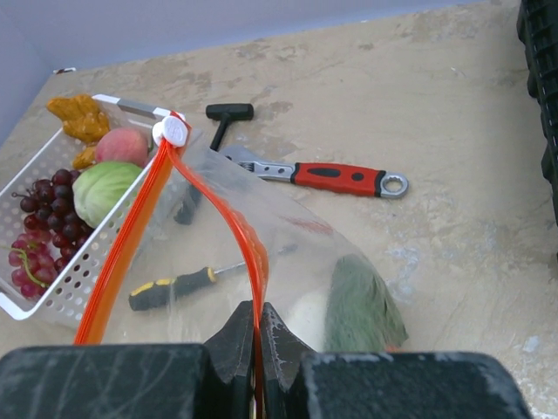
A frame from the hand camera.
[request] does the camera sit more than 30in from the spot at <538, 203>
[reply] No
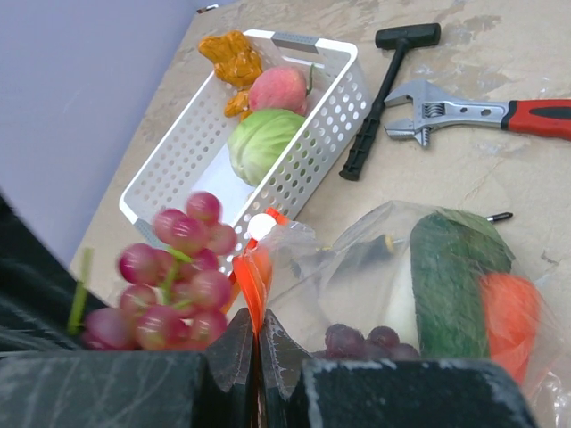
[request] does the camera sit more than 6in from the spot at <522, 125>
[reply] Yes
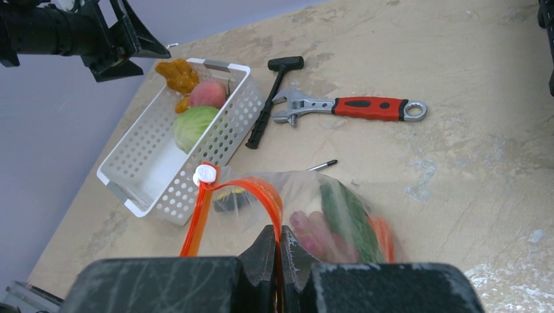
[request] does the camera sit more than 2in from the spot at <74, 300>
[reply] No
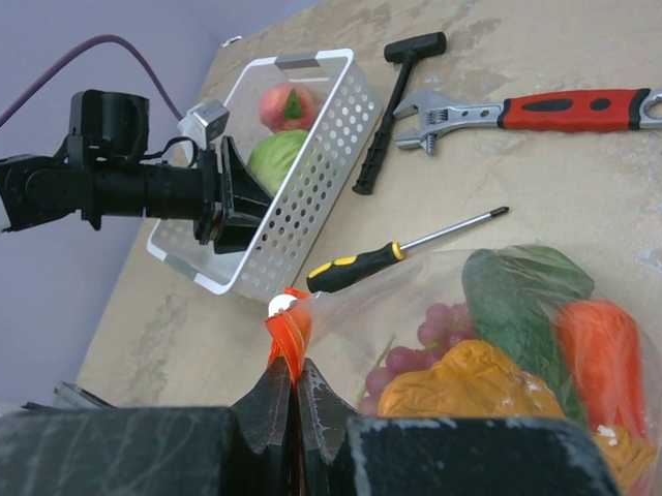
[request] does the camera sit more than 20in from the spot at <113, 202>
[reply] No
